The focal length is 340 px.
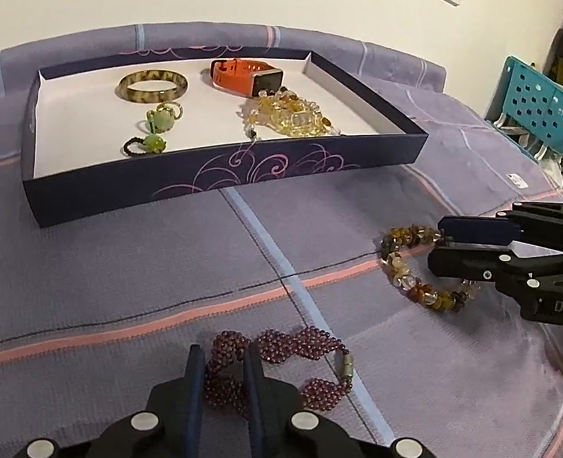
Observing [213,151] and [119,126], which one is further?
[119,126]

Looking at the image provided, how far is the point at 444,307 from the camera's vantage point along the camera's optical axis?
0.571 ft

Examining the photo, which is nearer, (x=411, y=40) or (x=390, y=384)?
(x=390, y=384)

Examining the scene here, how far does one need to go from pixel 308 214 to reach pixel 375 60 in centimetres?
43.0

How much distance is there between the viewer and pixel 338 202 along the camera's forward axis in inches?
8.61

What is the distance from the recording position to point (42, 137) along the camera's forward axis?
19.7 centimetres

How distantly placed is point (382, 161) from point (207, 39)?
25.5 centimetres

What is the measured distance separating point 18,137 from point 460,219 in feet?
1.063

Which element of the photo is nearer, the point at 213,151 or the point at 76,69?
the point at 213,151

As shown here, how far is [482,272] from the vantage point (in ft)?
0.531

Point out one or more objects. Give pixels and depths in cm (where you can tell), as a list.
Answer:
- orange watch (246,75)
- maroon beaded bracelet (278,355)
- bangle (153,87)
- purple plaid cloth (87,293): 12.9 cm
- dark tray (219,177): 19.3 cm

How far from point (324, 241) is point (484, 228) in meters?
0.115

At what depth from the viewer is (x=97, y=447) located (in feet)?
0.185

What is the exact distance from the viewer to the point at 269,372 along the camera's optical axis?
0.418 ft

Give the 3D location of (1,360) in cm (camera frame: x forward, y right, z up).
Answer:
(9.4, -11.0, -5.0)

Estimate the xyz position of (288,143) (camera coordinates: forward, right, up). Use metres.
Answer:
(0.200, 0.005, 0.051)

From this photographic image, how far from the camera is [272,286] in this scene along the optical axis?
15.9 centimetres

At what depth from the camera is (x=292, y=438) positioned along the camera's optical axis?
0.071 m
